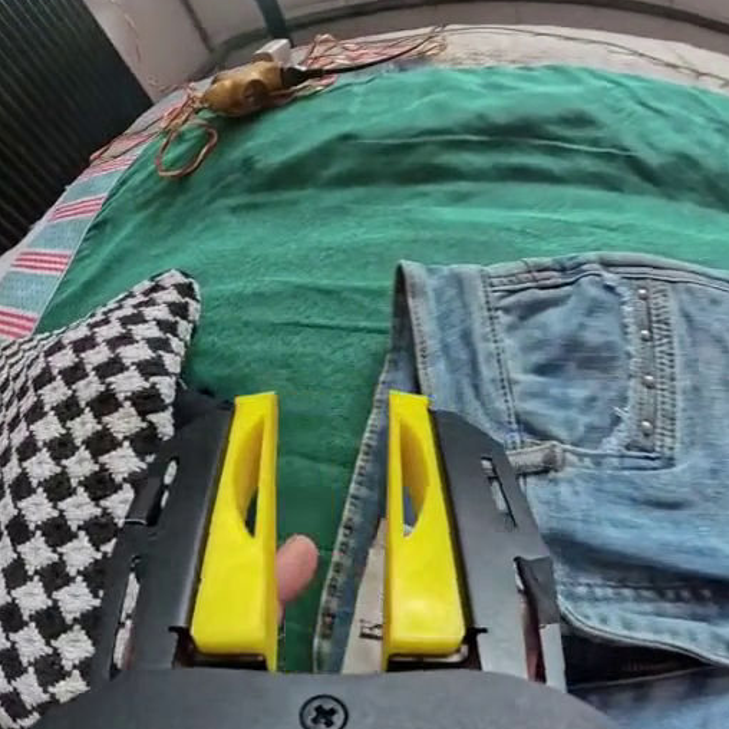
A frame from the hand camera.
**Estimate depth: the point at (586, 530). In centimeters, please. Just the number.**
16.3

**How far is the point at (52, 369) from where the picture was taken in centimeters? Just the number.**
19.9

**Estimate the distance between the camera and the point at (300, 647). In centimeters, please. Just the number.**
18.0

